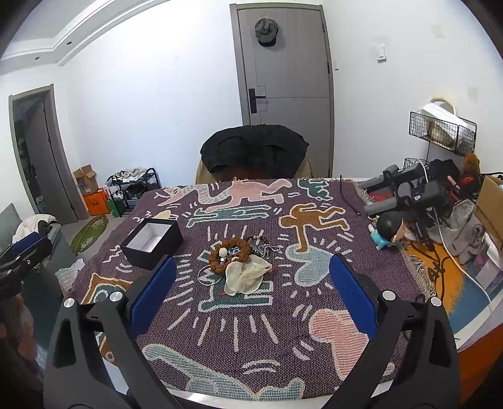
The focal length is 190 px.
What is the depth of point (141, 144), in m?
1.818
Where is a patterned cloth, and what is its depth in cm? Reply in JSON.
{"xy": [267, 314], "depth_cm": 27.2}
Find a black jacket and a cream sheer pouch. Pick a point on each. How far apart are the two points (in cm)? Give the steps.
Black jacket: pixel (254, 151), depth: about 84.4 cm
Cream sheer pouch: pixel (247, 277), depth: about 31.9 cm
Difference in the image plane: about 35.5 cm
Depth difference = 84.4 - 31.9 = 52.5 cm
Straight-line distance = sqrt(difference in the image plane^2 + depth difference^2) = sqrt(35.5^2 + 52.5^2) = 63.4 cm
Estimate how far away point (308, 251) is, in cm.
38.8
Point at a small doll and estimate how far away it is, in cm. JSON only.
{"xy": [388, 231], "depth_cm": 31.5}
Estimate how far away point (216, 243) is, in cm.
44.2
